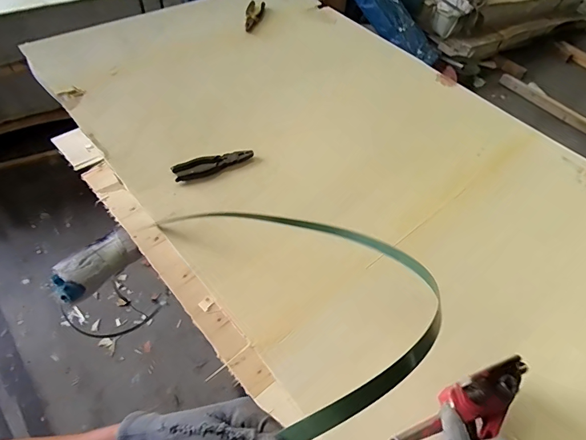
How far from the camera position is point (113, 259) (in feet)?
3.090

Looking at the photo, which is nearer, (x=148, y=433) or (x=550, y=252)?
(x=148, y=433)

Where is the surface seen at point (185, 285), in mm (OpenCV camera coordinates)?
(-264, 159, 946)

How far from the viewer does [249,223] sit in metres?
0.753

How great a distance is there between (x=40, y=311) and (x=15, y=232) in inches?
17.68

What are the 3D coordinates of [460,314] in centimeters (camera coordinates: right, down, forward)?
(33.5, 18.8, 78.1)

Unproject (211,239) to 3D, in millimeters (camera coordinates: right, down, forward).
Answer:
(-159, 37, 753)

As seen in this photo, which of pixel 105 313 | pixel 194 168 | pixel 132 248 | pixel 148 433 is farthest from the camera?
pixel 105 313

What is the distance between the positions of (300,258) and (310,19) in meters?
0.960

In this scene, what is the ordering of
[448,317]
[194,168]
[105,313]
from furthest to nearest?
1. [105,313]
2. [194,168]
3. [448,317]

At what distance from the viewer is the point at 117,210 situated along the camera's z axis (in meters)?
1.066

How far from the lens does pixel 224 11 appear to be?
1256 millimetres

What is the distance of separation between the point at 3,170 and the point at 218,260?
1732 mm

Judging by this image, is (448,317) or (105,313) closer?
(448,317)

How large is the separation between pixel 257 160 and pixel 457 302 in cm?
53.7

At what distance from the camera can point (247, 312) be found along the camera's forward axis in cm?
71.5

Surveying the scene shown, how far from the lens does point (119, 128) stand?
111.0 centimetres

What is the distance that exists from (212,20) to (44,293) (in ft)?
4.382

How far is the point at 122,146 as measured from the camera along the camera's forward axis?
898 mm

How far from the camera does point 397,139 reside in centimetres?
102.1

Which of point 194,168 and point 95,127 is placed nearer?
point 194,168

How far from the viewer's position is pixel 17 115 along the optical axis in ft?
6.284

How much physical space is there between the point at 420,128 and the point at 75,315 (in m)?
1.467
